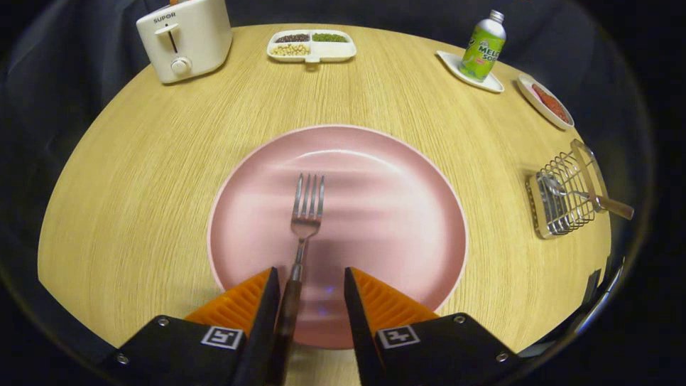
Camera distance of the wooden table at (135, 183)?
(1) 7.6 inches
(2) 2.0 inches
(3) 3.9 inches
(4) 1.0 inches
1
Along the optical axis, what's the offset from the white toaster at (187, 36) to the green bottle at (483, 47)?
(1) 2.3 inches
(2) 5.0 inches
(3) 3.4 inches
3
depth of the metal fork at (304, 218)
(1) 3.8 inches
(2) 7.7 inches
2
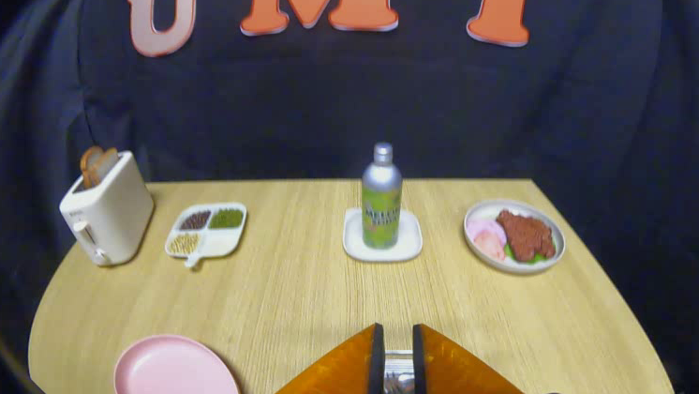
Camera distance of the divided white dish at (206, 230)?
(1) 37.4 inches
(2) 22.0 inches
2
Along the optical axis, what's the offset from the metal bottle at (380, 197) to the surface at (333, 21)?
(1) 2.1 inches
(2) 4.6 inches
2
depth of the wooden table at (318, 295)
(1) 17.3 inches
(2) 29.3 inches
1
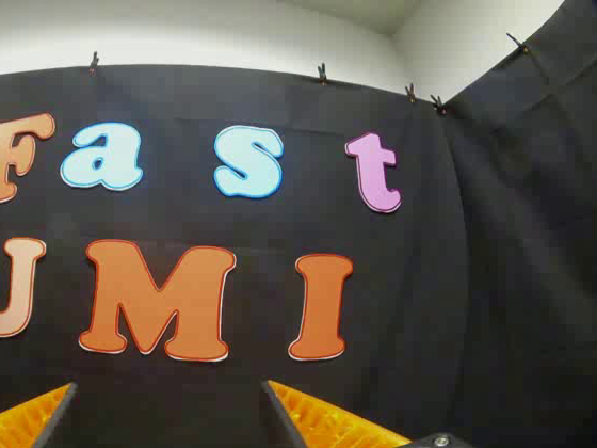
Camera distance of the surface at (425, 268)?
(1) 12.0 inches
(2) 41.7 inches
(3) 77.7 inches
(4) 22.4 inches
2
Along the optical axis, what's the offset from the surface at (49, 238) to the surface at (366, 30)?
(1) 11.8 inches
(2) 24.6 inches
(3) 51.1 inches
(4) 106.2 inches
3
depth of the surface at (232, 1)
(1) 101.1 inches
(2) 64.7 inches
2
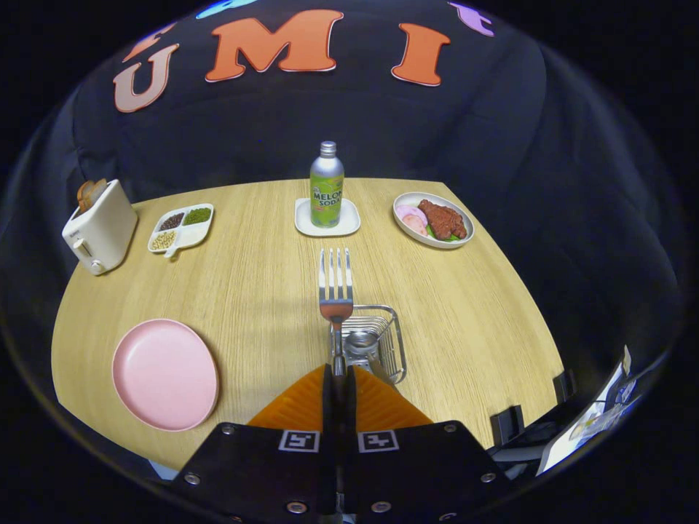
Camera distance of the soda bottle at (328, 185)?
(1) 49.2 inches
(2) 16.1 inches
(3) 9.2 inches
(4) 28.1 inches
2
Along the optical axis, what's the offset from the pink plate at (165, 375) to the food dish at (434, 220)?
(1) 17.0 inches
(2) 10.6 inches
2
depth of the surface at (141, 248)
(1) 32.8 inches
(2) 7.9 inches
(3) 16.1 inches
3
